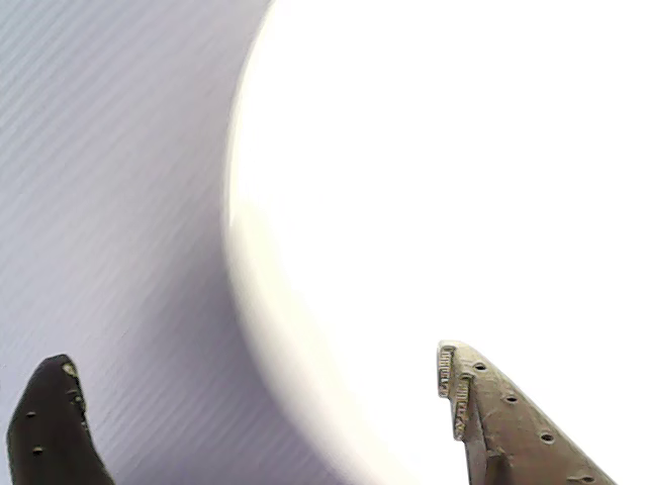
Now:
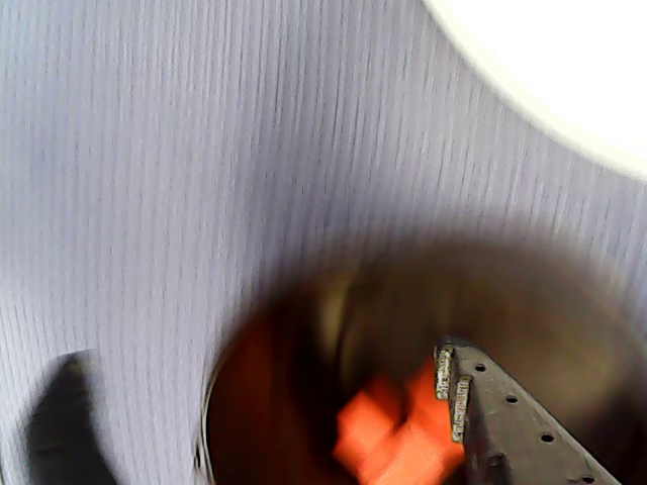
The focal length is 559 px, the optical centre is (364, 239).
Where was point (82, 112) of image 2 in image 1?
out of view
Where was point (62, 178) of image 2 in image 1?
out of view
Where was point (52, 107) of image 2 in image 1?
out of view
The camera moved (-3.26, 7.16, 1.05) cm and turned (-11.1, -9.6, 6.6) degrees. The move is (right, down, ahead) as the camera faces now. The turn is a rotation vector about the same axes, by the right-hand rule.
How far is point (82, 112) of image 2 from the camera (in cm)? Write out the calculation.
Match in image 1: out of view, so can't triangulate
Depth ≈ 21.5 cm
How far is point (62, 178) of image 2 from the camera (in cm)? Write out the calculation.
Match in image 1: out of view, so can't triangulate
Depth ≈ 22.5 cm
